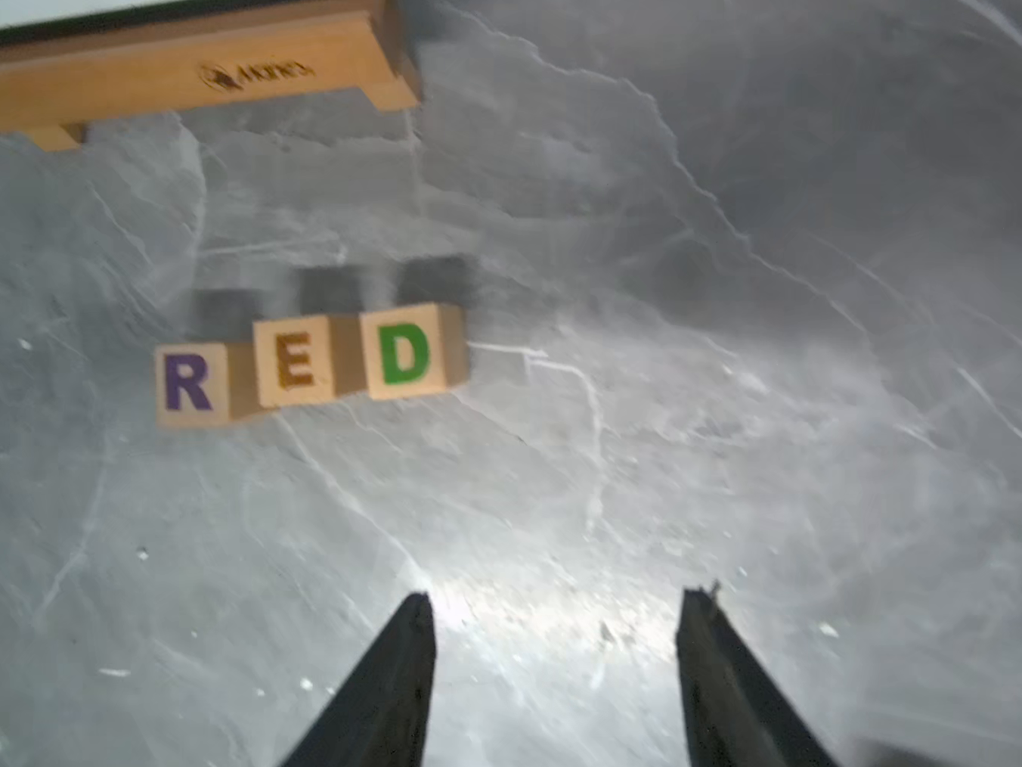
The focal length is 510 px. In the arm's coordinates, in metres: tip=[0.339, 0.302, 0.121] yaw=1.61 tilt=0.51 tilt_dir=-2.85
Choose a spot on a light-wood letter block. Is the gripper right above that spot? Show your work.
Light-wood letter block: at (414, 340)
Going straight down, the gripper lands at: (573, 477)
Gap right in the image ≈ -0.055 m
Gap up in the image ≈ 0.051 m
Image right, in the arm's axes = (cos(yaw), sin(yaw)) = (cos(1.61), sin(1.61)) = (-0.039, 0.999)
Image up, in the arm's axes = (-sin(yaw), cos(yaw)) = (-0.999, -0.039)
Move = gap right × image right + gap up × image up = -0.055 × (-0.039, 0.999) + 0.051 × (-0.999, -0.039) = (-0.049, -0.057) m
New position = tip + move = (0.339, 0.302) + (-0.049, -0.057) = (0.290, 0.245) m
Length of the move = √((-0.049)² + (-0.057)²) = 0.075 m
Lined up (within 0.02 m)? 0.075 ≥ 0.02, so no
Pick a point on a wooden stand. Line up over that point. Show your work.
Wooden stand: at (323, 45)
Going straight down, the gripper lands at: (573, 477)
Gap right in the image ≈ -0.073 m
Gap up in the image ≈ 0.135 m
Image right, in the arm's axes = (cos(yaw), sin(yaw)) = (cos(1.61), sin(1.61)) = (-0.039, 0.999)
Image up, in the arm's axes = (-sin(yaw), cos(yaw)) = (-0.999, -0.039)
Move = gap right × image right + gap up × image up = -0.073 × (-0.039, 0.999) + 0.135 × (-0.999, -0.039) = (-0.132, -0.078) m
New position = tip + move = (0.339, 0.302) + (-0.132, -0.078) = (0.207, 0.224) m
Length of the move = √((-0.132)² + (-0.078)²) = 0.153 m
Lined up before moving (within 0.02 m)? 0.153 ≥ 0.02, so no
